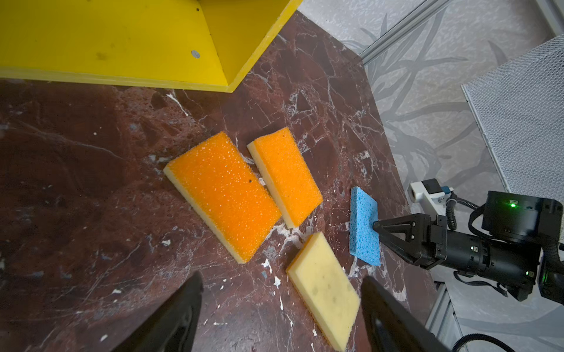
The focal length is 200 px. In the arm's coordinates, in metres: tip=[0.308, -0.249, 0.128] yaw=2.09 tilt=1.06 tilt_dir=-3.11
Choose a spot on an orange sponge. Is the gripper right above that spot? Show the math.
Orange sponge: at (210, 174)
Spot straight below the gripper: (193, 280)
Error right in the image ≈ -0.005 m, ignoring height (the point only appears right of the landing spot because of the viewpoint)
Error up in the image ≈ 0.088 m
Image right, in the arm's axes = (cos(yaw), sin(yaw)) = (cos(2.09), sin(2.09)) = (-0.496, 0.868)
Image up, in the arm's axes = (-sin(yaw), cos(yaw)) = (-0.868, -0.496)
Move = error right * image right + error up * image up = -0.005 * (-0.496, 0.868) + 0.088 * (-0.868, -0.496) = (-0.074, -0.048) m
New position = tip + move = (0.308, -0.249) + (-0.074, -0.048) = (0.234, -0.297) m
Distance to move = sqrt((-0.074)^2 + (-0.048)^2) = 0.088 m
Lined up (within 0.02 m)? 0.088 >= 0.02, so no
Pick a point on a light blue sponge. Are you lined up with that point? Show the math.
Light blue sponge: at (363, 246)
Spot straight below the gripper: (193, 280)
Error right in the image ≈ 0.274 m
Error up in the image ≈ 0.039 m
Image right, in the arm's axes = (cos(yaw), sin(yaw)) = (cos(2.09), sin(2.09)) = (-0.496, 0.868)
Image up, in the arm's axes = (-sin(yaw), cos(yaw)) = (-0.868, -0.496)
Move = error right * image right + error up * image up = 0.274 * (-0.496, 0.868) + 0.039 * (-0.868, -0.496) = (-0.170, 0.218) m
New position = tip + move = (0.308, -0.249) + (-0.170, 0.218) = (0.138, -0.031) m
Distance to move = sqrt((-0.170)^2 + 0.218^2) = 0.276 m
Lined up (within 0.02 m)? 0.276 >= 0.02, so no
